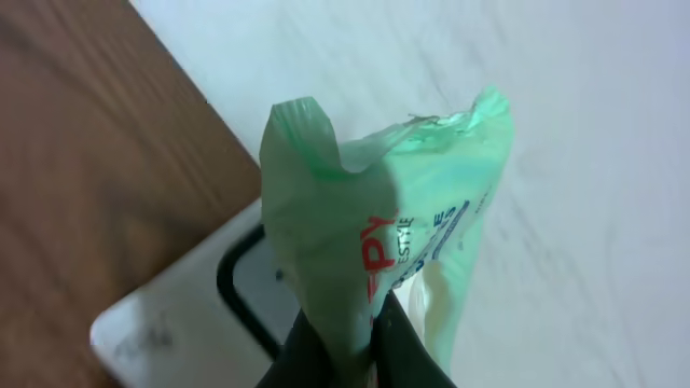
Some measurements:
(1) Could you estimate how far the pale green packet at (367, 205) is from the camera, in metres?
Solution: That's 0.08 m.
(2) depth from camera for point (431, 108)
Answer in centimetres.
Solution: The camera is 20 cm from point (431, 108).
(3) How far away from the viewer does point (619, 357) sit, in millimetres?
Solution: Maybe 235 mm.
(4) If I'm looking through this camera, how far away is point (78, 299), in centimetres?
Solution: About 15 cm from the camera.
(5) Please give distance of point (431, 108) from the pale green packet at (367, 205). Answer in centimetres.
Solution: Estimated: 14 cm.
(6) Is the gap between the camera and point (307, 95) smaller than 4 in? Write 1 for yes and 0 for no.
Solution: 0
